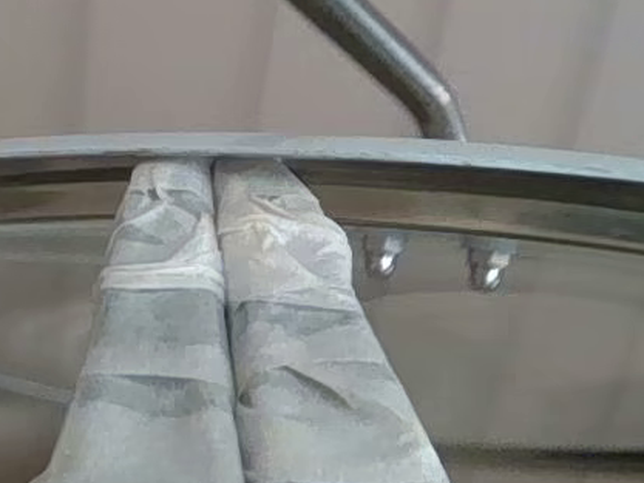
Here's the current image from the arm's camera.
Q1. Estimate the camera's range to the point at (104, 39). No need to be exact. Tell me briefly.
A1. Close to 38 cm.

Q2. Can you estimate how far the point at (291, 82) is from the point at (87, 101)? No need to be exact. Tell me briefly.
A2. Looks like 8 cm.

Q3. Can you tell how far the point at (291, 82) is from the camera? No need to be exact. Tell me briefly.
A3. Estimated at 41 cm.

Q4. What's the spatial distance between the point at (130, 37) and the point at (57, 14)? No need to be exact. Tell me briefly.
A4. Close to 3 cm.

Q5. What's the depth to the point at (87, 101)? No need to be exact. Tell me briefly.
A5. Roughly 39 cm from the viewpoint.

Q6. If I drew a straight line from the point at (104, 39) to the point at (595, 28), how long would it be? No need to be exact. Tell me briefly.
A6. Roughly 21 cm in a straight line.

